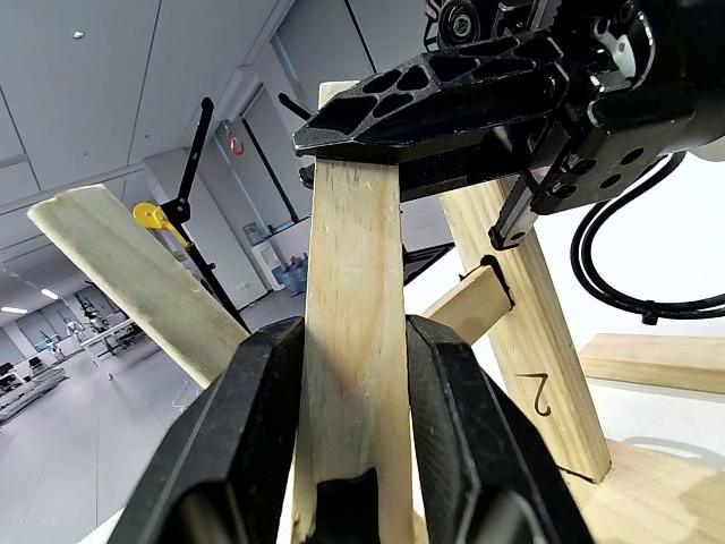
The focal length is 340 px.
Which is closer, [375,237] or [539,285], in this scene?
[375,237]

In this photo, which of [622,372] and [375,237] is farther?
[622,372]

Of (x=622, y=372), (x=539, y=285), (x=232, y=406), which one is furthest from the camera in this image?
(x=622, y=372)

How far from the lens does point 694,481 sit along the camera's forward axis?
0.151 m

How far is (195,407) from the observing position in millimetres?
61

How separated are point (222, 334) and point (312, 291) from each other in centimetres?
3.0

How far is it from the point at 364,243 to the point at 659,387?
0.258m

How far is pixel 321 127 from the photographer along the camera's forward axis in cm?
10.9

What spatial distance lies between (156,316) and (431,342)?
0.073 metres

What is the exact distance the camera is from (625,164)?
0.101 metres

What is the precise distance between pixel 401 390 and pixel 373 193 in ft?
0.190

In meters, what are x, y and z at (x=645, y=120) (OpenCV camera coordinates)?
(0.072, -0.045, 0.087)

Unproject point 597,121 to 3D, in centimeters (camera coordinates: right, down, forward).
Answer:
(5.9, -4.4, 8.6)

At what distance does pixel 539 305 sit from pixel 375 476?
0.121m

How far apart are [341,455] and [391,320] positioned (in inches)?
1.35

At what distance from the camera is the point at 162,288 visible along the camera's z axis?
3.71 inches

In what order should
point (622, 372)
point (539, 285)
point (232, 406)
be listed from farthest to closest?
point (622, 372), point (539, 285), point (232, 406)

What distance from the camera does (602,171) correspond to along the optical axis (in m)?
0.101

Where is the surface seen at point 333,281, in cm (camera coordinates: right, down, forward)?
(-0.8, -0.4, 9.4)

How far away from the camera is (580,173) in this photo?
10.0 cm

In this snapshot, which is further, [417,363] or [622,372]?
[622,372]

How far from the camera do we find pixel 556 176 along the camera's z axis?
10.3 cm

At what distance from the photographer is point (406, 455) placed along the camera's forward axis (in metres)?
0.078
